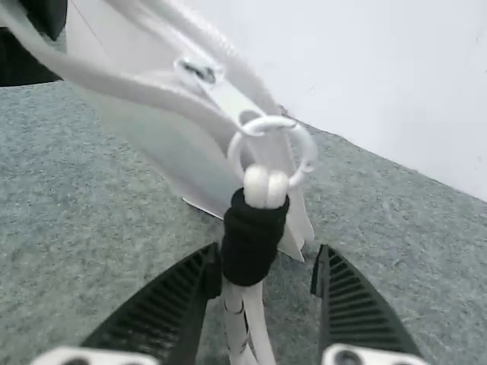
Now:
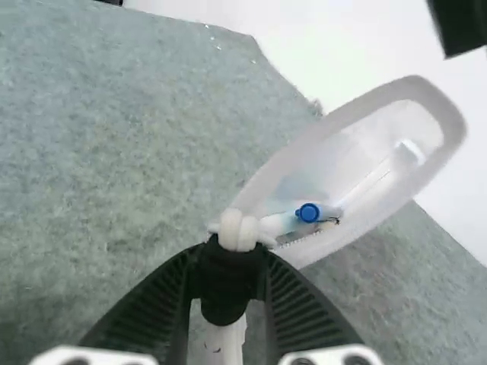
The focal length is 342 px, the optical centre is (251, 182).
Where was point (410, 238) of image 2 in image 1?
[434, 220]
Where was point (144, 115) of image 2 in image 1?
[78, 189]
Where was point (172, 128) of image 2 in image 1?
[115, 192]
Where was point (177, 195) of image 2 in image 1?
[131, 275]
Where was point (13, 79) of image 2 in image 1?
out of view
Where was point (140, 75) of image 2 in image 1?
[70, 146]
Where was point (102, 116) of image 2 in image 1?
[24, 209]
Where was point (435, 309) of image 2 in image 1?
out of view
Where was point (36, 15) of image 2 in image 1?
out of view
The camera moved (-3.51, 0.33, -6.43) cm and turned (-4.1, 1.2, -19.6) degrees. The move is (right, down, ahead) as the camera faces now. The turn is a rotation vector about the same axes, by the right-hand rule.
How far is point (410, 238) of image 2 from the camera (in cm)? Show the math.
Same point in image 1: (434, 220)
Lens distortion: small
Without the rotation = (434, 220) rotated by (4.1, -1.2, 19.6) degrees = (404, 252)
Shift in y = 252 - 238 = 14 px
Pixels from centre = 252 - 182 = 70 px
Depth = (focal length * move down - pixels from centre * move ahead) / shift = (342 * 0.33 - 70 * (-6.43)) / 14 = (112.86 - (-450.1)) / 14 = 562.96 / 14 = 40.2 cm
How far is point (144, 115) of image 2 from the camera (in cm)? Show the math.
Same point in image 1: (78, 189)
Lens distortion: small
Without the rotation = (78, 189) rotated by (4.1, -1.2, 19.6) degrees = (80, 104)
Shift in x = 80 - 144 = -64 px
Pixels from centre = 80 - 251 = -171 px
Depth = (focal length * move right - pixels from centre * move ahead) / shift = (342 * (-3.51) - (-171) * (-6.43)) / (-64) = (-1200.42 - 1099.53) / (-64) = -2299.95 / (-64) = 35.9 cm
